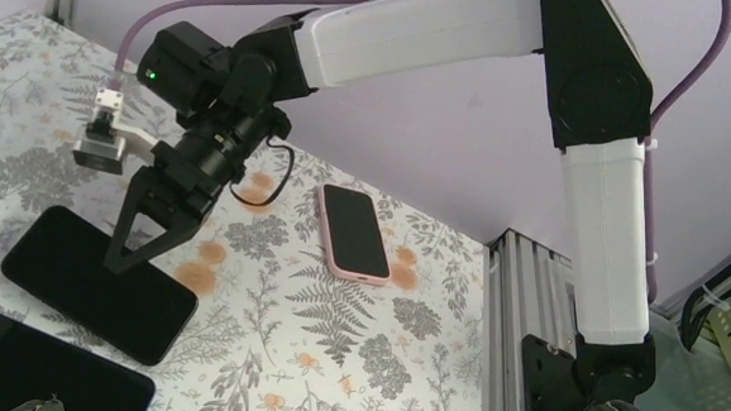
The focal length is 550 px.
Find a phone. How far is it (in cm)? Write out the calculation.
Pixel: (134, 307)
Edges: (24, 234), (176, 335)
Size in the image = sqrt((176 - 24)^2 + (335 - 234)^2) = 182 px
Actual size: about 15.2 cm
Depth = focal length * actual size / size in the image = 550 * 15.2 / 182 = 45.9 cm
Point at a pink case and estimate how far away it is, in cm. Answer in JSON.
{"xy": [376, 280], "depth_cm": 62.0}
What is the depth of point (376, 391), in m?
0.52
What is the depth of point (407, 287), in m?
0.64
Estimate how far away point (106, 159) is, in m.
0.46
